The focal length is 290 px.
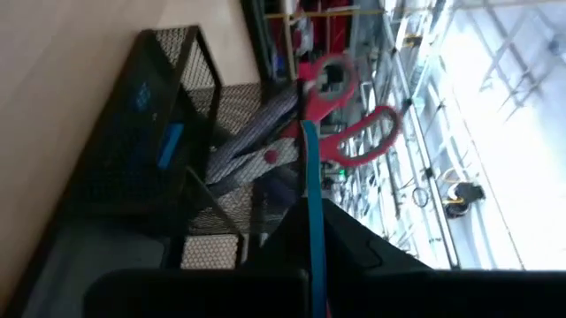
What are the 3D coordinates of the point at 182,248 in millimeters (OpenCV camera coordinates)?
(-75, 65, 208)

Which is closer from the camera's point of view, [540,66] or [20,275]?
[20,275]

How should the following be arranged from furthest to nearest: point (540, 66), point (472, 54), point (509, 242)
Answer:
1. point (472, 54)
2. point (509, 242)
3. point (540, 66)

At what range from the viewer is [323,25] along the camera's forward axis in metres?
4.561

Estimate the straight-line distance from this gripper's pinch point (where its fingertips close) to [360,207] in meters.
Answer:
5.024

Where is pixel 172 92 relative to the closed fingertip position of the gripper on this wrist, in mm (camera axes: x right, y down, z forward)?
(-66, -52, 32)

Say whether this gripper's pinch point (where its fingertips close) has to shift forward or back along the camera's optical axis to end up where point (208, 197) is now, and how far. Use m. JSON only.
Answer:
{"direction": "forward", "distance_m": 0.039}

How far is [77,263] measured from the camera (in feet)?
0.400

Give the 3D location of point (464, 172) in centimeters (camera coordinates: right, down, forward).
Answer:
(239.1, 16.7, 374.4)

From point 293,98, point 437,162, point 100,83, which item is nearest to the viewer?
point 100,83

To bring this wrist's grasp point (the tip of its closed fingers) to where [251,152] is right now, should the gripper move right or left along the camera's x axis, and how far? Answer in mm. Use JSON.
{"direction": "left", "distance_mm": 32}

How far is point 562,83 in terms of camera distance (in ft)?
8.265

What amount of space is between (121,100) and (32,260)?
82 millimetres

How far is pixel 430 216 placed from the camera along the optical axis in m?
3.935

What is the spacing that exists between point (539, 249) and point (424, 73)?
111.40 inches

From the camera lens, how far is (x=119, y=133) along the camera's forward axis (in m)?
0.138

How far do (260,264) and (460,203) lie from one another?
4274 mm

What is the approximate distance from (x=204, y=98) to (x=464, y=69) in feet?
14.373

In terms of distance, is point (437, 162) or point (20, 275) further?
point (437, 162)

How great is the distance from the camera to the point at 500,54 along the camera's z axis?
3.114 meters

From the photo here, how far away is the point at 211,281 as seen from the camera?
0.034m

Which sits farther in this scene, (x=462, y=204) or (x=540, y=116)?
(x=462, y=204)

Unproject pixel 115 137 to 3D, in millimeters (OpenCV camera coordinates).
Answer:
(-82, -11, 137)

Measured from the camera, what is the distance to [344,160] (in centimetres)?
22.3

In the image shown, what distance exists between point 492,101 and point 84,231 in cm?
412.8

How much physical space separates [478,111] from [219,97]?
414.9 centimetres

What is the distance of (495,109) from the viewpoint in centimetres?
326.8
